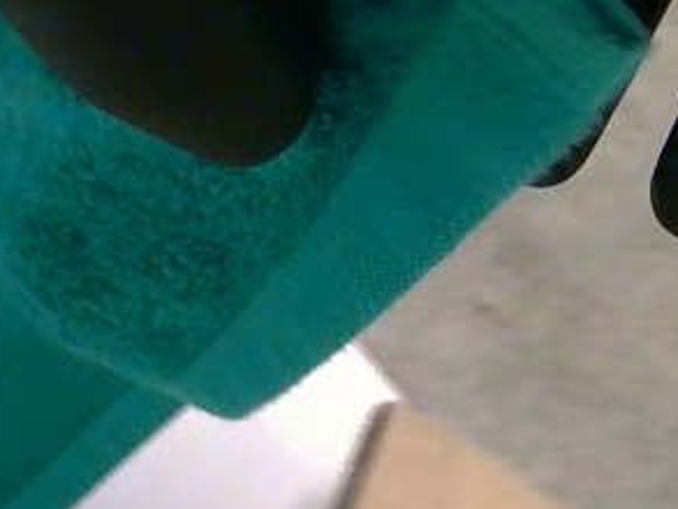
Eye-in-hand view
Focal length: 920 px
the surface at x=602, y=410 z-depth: 72.0 cm
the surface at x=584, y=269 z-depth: 69.6 cm
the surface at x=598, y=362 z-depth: 71.1 cm
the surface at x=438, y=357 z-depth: 75.9 cm
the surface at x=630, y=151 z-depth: 66.1 cm
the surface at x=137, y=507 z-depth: 49.8 cm
